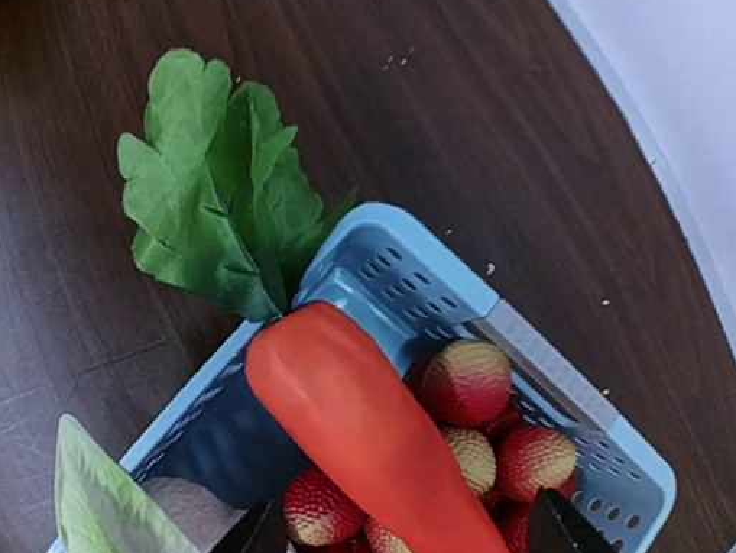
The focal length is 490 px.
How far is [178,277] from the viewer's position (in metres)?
0.15

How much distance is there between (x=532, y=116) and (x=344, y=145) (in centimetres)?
12.8

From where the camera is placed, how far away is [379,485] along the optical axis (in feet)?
0.51

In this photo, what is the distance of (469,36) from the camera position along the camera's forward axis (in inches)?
11.60

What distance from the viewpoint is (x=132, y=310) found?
234mm

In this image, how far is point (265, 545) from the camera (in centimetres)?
8.5

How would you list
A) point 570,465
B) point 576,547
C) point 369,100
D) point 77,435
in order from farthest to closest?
1. point 369,100
2. point 570,465
3. point 77,435
4. point 576,547

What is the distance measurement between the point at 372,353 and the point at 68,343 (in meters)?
0.17

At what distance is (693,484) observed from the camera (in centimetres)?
29.2

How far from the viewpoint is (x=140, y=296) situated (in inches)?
9.29

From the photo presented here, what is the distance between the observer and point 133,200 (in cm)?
14.2

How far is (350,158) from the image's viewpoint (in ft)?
0.88

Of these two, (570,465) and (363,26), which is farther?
(363,26)

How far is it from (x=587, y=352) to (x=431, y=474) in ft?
0.57

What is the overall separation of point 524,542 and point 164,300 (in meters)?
0.21

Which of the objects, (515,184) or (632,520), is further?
(515,184)

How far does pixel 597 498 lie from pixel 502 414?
0.09 m

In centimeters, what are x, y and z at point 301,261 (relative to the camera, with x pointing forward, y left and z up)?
(17.1, 2.3, 0.5)

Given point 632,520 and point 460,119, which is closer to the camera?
point 632,520

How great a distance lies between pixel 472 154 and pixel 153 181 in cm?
19.6

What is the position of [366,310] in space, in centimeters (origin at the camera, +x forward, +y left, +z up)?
(25.7, 0.1, -1.8)

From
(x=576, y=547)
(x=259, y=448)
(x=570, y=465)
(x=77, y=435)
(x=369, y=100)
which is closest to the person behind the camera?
(x=576, y=547)

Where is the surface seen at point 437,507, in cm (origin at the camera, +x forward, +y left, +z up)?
(15.6, -2.3, -8.0)
